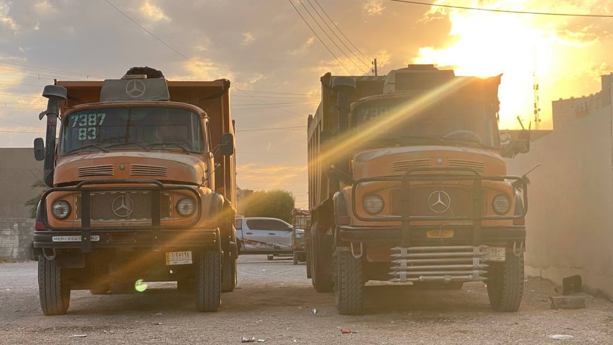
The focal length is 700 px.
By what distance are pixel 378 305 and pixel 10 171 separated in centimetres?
5004

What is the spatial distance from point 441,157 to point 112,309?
5.13m

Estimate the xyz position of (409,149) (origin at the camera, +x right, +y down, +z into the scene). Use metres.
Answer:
(1.20, -0.27, 8.13)

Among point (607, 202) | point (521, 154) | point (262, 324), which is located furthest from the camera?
point (521, 154)

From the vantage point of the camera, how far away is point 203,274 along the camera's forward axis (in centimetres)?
857

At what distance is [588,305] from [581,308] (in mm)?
523

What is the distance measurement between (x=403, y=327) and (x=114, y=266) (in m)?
3.75

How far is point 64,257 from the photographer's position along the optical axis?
8.44m

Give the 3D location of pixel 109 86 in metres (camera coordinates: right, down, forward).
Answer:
(-2.74, -1.19, 9.67)

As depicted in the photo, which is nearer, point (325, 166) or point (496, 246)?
point (496, 246)

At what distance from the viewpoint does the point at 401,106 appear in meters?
8.97

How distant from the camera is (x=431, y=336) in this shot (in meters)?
6.63

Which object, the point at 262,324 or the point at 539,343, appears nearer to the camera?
the point at 539,343

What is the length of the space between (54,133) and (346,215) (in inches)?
162

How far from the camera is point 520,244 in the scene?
8.02 m

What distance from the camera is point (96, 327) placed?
7672 mm

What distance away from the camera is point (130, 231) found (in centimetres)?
811

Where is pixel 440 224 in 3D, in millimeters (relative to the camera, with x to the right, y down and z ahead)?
(1485, 571, 7707)

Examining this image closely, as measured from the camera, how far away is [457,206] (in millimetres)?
7883

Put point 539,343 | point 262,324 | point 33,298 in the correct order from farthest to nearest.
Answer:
point 33,298 → point 262,324 → point 539,343

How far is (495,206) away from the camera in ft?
26.0

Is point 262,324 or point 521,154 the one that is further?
point 521,154

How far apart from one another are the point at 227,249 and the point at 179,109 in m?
2.72
